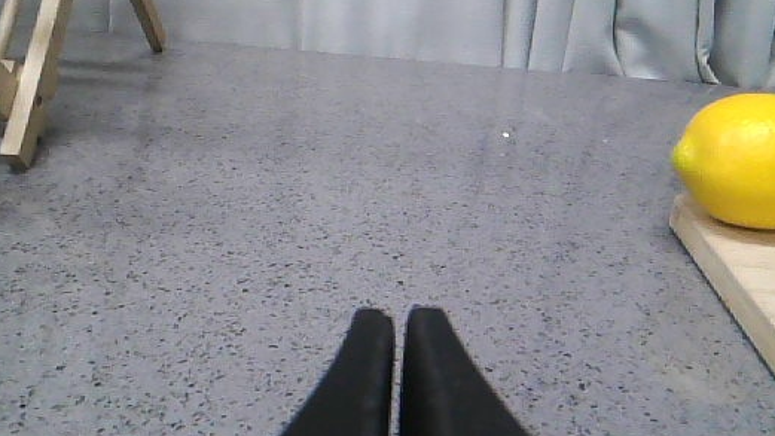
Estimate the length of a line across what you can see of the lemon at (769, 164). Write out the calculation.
Physical size ≈ 6.4 cm
Endpoints: (769, 94), (769, 229)
Apparent size = 229 - 94 = 135 px
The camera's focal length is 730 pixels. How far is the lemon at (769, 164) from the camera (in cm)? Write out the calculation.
Distance = focal length × physical size / apparent size = 730 × 6.4 / 135 = 34.6 cm
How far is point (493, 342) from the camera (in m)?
0.287
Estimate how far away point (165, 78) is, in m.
0.586
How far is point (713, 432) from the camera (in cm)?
24.9
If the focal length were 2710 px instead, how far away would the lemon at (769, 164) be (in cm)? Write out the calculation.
Distance = focal length × physical size / apparent size = 2710 × 6.4 / 135 = 128.5 cm
